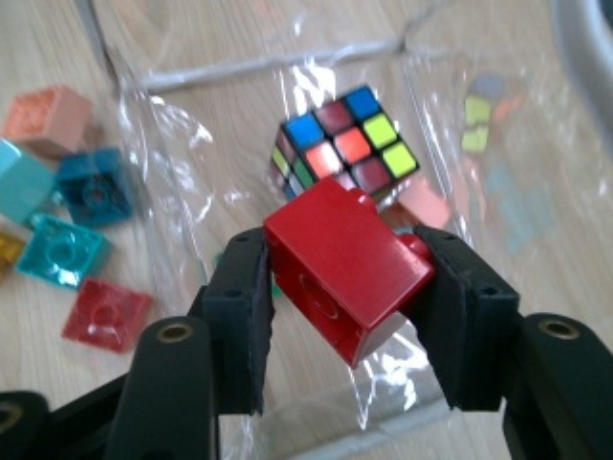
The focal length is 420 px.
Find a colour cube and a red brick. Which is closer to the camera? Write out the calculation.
Colour cube: at (343, 144), depth ≈ 21.3 cm
Red brick: at (343, 261), depth ≈ 8.5 cm
Compare the depths: 8.5 < 21.3
Answer: red brick
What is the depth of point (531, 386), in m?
0.062
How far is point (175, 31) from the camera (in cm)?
27.3
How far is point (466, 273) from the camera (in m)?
0.077
